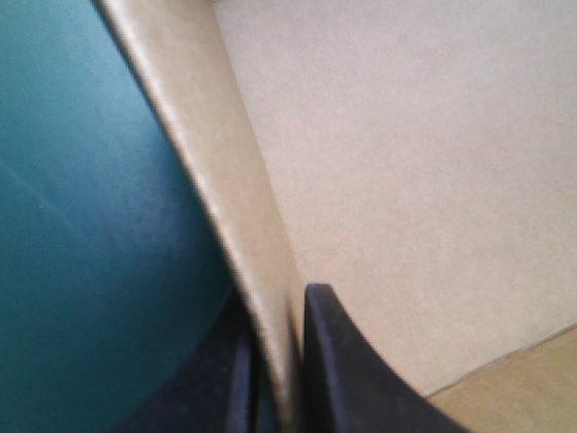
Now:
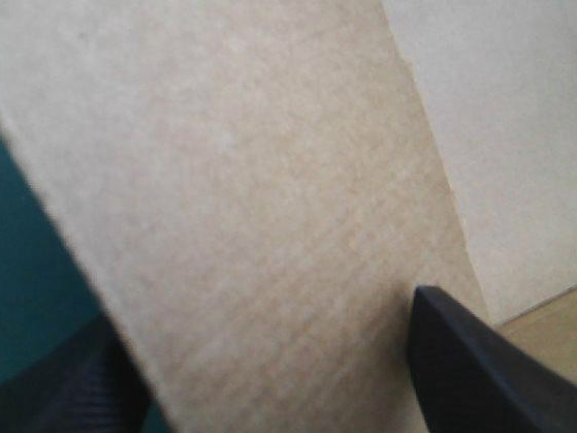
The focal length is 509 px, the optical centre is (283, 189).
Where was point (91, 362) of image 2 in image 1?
on the gripper
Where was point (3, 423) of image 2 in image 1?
on the gripper
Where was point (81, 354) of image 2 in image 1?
on the gripper
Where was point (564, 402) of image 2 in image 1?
on the gripper
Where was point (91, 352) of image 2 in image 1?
on the gripper
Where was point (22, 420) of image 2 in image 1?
on the gripper
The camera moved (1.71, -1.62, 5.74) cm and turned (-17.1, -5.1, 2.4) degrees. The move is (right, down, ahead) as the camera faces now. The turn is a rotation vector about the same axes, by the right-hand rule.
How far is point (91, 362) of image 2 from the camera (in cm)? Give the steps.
Match in image 1: it moves with the camera, so can't triangulate
Depth ≈ 8.3 cm
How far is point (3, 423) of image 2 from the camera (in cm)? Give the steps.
Match in image 1: it moves with the camera, so can't triangulate
Depth ≈ 6.6 cm
